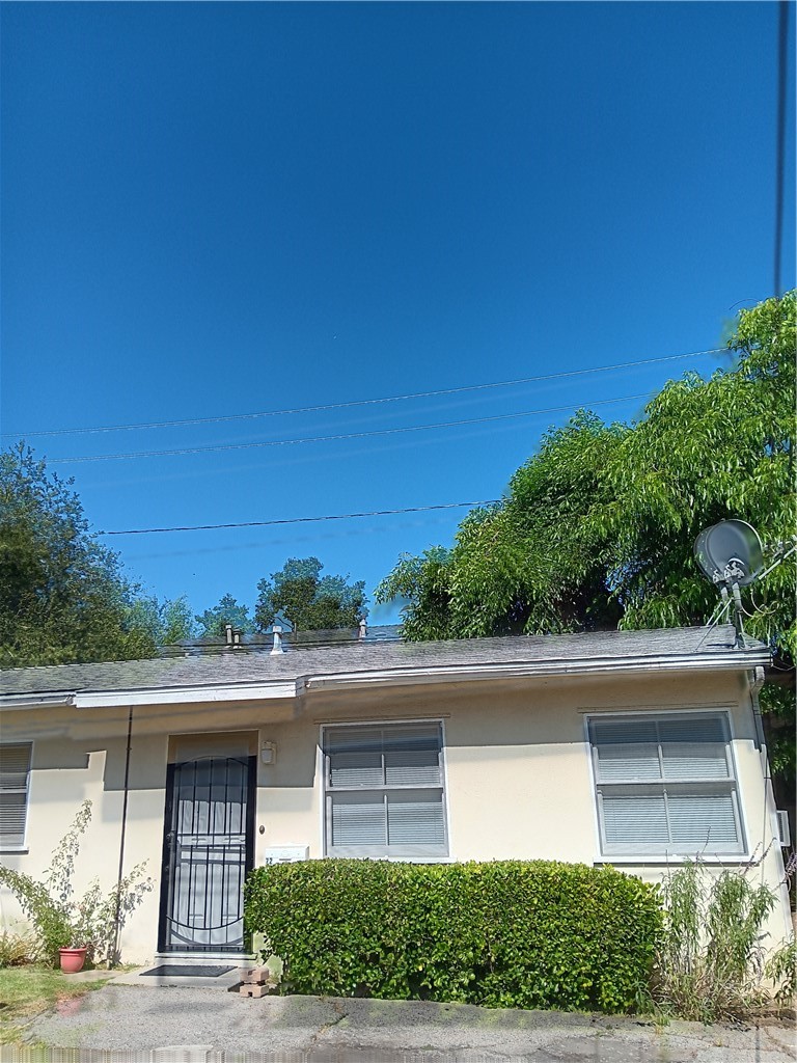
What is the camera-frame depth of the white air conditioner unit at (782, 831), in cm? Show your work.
Edges: (781, 810), (785, 847)
Physical size parallel to the image plane ≈ 35.5 cm
Apparent size = √((785 − 781)² + (847 − 810)²) = 37 px
Focal length ≈ 760 px
Distance from the camera = focal length × physical size / apparent size = 760 × 35.5 / 37 = 729.2 cm
